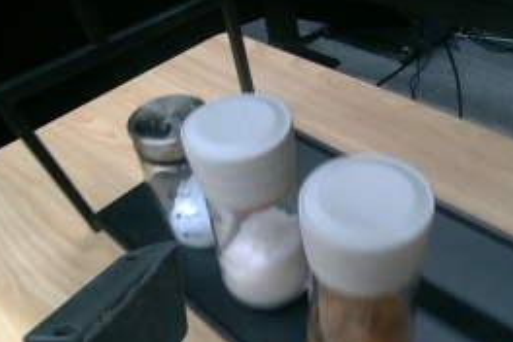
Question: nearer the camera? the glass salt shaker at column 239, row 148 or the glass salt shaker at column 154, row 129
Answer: the glass salt shaker at column 239, row 148

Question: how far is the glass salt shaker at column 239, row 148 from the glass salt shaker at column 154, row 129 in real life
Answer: about 9.7 centimeters

